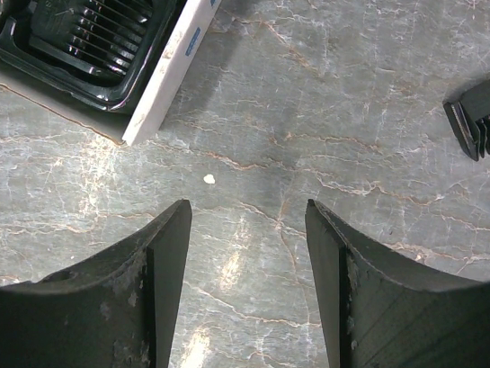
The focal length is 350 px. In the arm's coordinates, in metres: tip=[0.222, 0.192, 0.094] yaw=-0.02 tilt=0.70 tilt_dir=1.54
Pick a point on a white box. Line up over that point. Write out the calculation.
White box: pixel (127, 129)
Going straight down, the gripper lands at: (247, 170)
Offset right in the picture ≈ -0.057 m
Offset up in the picture ≈ 0.032 m
Picture right, in the arm's axes = (cos(yaw), sin(yaw)) = (cos(-0.02), sin(-0.02)) = (1.000, -0.020)
Picture up, in the arm's axes = (-sin(yaw), cos(yaw)) = (0.020, 1.000)
Move = offset right × picture right + offset up × picture up = -0.057 × (1.000, -0.020) + 0.032 × (0.020, 1.000) = (-0.056, 0.033) m
Target = tip + move = (0.222, 0.192) + (-0.056, 0.033) = (0.166, 0.225) m
Distance to move = √((-0.056)² + 0.033²) = 0.065 m
Lined up before the move (within 0.02 m)? 0.065 ≥ 0.02, so no
